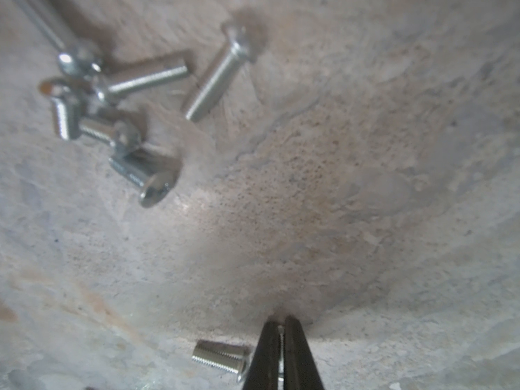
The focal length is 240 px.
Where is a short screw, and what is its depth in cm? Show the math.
Position in the image: (154, 73)
Endpoints: (94, 93), (188, 69)
Apparent span = sqrt((188 - 94)^2 + (93 - 69)^2) = 97 px
Real span: about 2.3 cm
Depth = focal length * real span / apparent span = 240 * 2.3 / 97 = 5.7 cm
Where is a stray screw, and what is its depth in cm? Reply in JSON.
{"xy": [119, 133], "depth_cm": 6.1}
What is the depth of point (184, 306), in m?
0.092
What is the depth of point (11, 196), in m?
0.074
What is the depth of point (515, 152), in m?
0.068
